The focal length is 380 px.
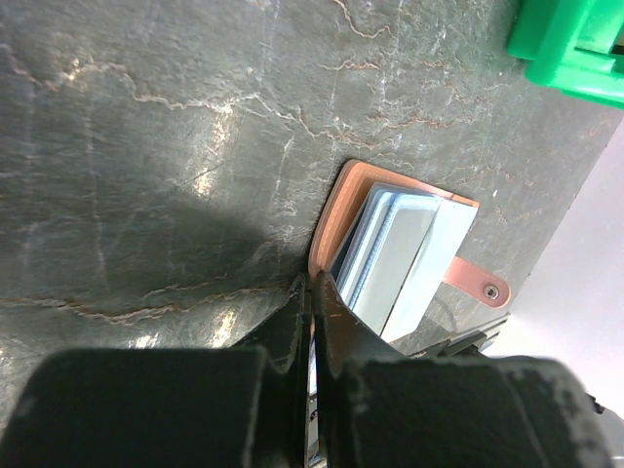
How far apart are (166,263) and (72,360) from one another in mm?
68

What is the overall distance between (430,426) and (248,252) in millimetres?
96

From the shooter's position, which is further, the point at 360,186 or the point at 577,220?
the point at 577,220

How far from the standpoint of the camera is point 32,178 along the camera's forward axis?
0.231ft

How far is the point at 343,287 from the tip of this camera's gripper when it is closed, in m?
0.014

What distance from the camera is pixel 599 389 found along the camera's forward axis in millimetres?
649

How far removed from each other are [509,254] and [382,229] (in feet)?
1.178

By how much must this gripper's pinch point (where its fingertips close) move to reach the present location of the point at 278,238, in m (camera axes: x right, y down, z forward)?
(-0.011, -0.019, -0.020)

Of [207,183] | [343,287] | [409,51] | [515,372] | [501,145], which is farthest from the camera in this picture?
[501,145]

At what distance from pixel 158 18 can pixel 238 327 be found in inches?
3.85

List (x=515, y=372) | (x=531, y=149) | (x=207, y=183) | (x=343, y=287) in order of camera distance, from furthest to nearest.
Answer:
(x=531, y=149)
(x=343, y=287)
(x=207, y=183)
(x=515, y=372)

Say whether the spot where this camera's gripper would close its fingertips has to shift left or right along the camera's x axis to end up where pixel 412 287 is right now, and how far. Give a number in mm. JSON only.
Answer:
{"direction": "right", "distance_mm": 55}

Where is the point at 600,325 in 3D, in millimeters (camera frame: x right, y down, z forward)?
(484, 155, 648)

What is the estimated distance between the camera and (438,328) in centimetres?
36.4

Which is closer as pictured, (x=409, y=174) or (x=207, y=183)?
(x=207, y=183)

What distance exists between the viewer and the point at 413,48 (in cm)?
13.4

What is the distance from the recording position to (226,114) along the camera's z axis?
0.093m

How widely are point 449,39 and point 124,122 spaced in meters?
0.127

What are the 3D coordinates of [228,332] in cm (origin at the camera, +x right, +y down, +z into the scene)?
(-3.1, 3.4, 13.4)

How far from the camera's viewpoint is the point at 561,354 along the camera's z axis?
2.252 ft

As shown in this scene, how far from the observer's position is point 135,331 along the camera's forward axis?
104 mm

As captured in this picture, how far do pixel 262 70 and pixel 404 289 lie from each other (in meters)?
0.145

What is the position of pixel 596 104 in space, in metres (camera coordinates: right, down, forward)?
(0.304, -0.142, 0.412)

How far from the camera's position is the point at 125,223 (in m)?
0.088

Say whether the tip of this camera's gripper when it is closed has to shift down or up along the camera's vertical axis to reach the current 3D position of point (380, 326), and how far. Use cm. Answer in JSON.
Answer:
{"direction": "down", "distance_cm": 2.9}

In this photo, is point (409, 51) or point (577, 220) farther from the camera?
point (577, 220)

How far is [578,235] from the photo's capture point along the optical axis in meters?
0.664
